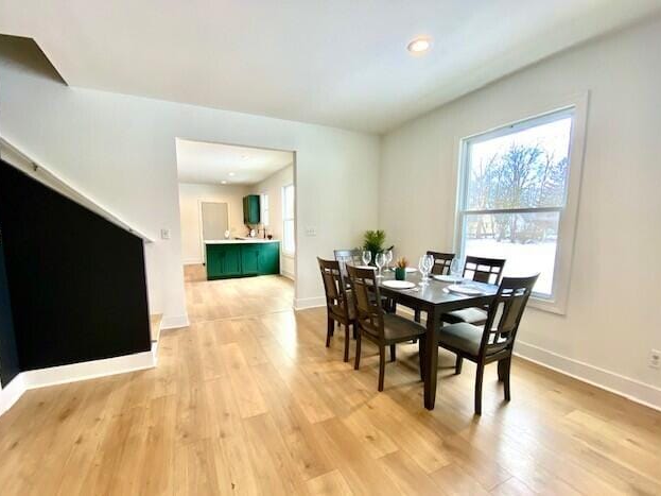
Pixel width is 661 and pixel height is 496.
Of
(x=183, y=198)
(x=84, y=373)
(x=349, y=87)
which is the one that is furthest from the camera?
(x=183, y=198)

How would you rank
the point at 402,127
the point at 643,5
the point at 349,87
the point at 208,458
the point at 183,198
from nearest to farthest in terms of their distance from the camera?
the point at 208,458, the point at 643,5, the point at 349,87, the point at 402,127, the point at 183,198

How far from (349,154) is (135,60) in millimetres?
2802

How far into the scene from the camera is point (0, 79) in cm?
265

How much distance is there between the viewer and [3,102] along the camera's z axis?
2.68 m

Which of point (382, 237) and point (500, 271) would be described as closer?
point (500, 271)

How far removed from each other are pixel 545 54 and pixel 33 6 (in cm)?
375

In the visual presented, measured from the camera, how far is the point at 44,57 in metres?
2.73

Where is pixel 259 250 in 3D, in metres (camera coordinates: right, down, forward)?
(-1.73, 0.05, 6.84)

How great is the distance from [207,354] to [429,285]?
2.21 meters

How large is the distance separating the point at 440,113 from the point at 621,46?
164 cm

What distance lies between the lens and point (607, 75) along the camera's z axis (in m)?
2.12

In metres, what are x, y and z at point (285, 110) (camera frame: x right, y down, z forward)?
(-0.56, -1.73, 3.55)

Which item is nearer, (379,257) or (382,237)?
(379,257)

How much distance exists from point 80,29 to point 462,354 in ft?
11.7

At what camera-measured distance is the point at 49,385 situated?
2.20 metres

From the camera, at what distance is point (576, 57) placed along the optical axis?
2.27 meters

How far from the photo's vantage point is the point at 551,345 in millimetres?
2497

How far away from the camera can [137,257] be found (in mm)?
2398

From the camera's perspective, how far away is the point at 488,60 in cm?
243

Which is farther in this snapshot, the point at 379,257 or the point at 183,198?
the point at 183,198

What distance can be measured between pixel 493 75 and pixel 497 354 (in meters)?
2.54

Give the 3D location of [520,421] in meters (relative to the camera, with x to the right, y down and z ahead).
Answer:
(1.23, 1.12, 1.81)
